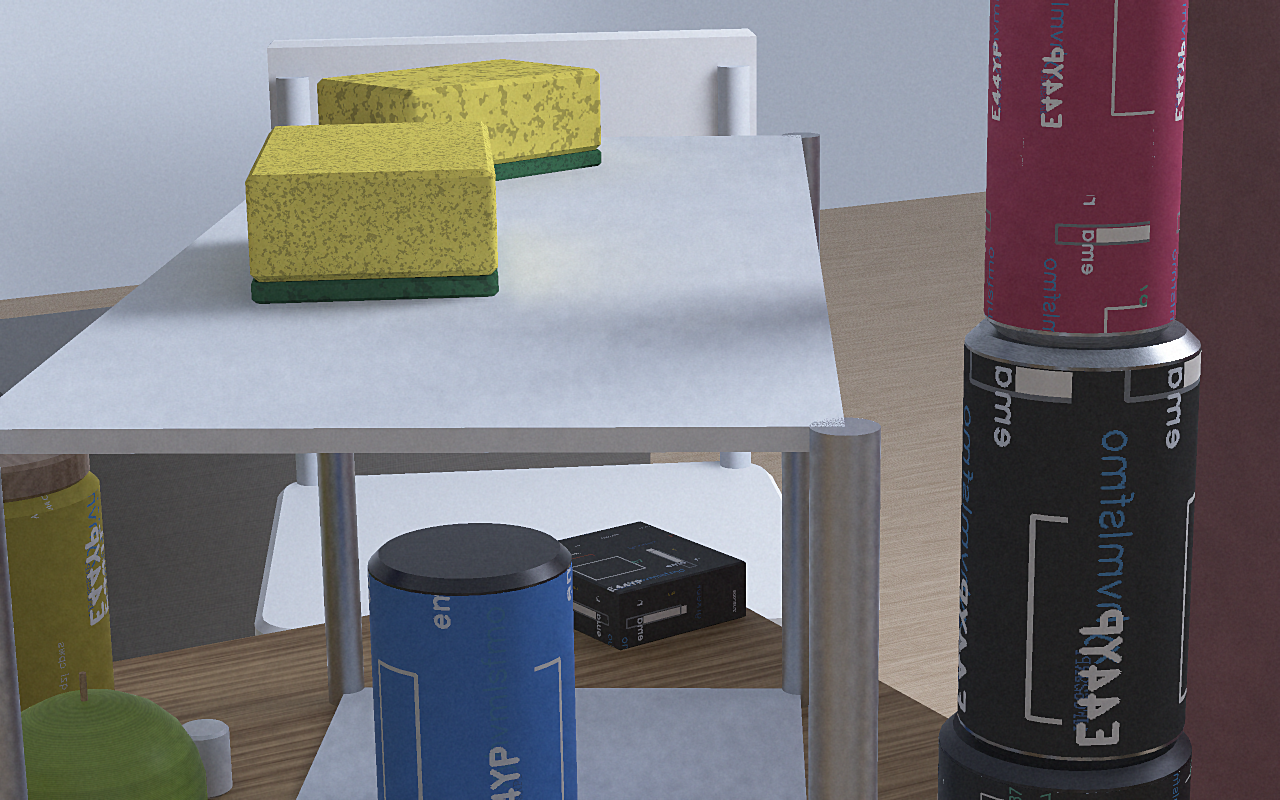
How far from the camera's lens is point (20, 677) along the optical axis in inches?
38.46

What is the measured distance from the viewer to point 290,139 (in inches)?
28.40

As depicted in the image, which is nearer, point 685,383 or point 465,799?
point 685,383

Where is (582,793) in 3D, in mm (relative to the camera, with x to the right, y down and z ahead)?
(-22, 152, 926)

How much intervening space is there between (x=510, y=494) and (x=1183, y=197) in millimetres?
881

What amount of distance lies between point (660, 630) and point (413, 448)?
1.930ft

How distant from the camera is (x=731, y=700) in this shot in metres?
1.02

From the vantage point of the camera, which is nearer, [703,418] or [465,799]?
[703,418]

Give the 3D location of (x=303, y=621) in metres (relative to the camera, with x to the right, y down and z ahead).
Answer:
(-0.249, 0.164, 1.769)

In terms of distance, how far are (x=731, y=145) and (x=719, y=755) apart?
0.24 m

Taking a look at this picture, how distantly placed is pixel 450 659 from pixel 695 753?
0.16 m

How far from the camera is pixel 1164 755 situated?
0.69 metres

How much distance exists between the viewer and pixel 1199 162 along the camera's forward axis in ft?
4.32

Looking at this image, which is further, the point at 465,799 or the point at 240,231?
the point at 465,799

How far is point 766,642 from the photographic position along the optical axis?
1104 millimetres

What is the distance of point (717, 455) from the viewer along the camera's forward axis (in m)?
3.91

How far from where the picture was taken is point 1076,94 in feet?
2.07
